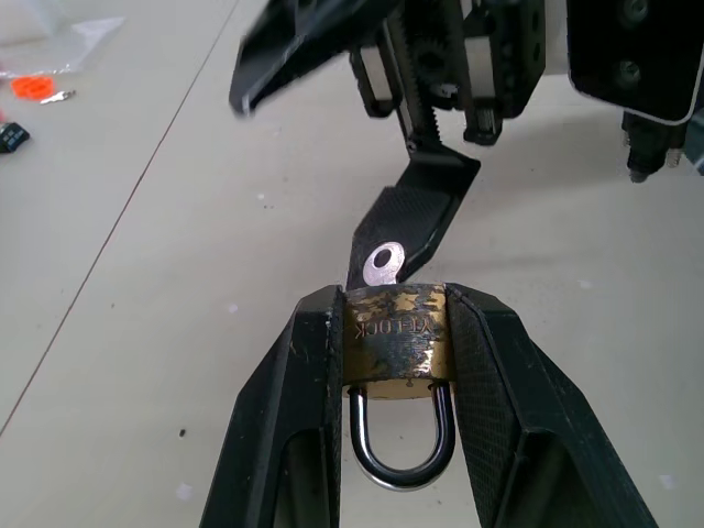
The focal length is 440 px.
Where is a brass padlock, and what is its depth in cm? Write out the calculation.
Position in the image: (397, 332)
Opposite edges: (399, 284), (399, 398)
Span in the image = 398 - 284 = 114 px
True span ≈ 2.5 cm
Depth = focal length × true span / span in the image = 440 × 2.5 / 114 = 9.6 cm
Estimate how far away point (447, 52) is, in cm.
12.4
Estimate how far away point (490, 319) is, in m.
0.076
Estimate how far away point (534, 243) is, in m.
0.237
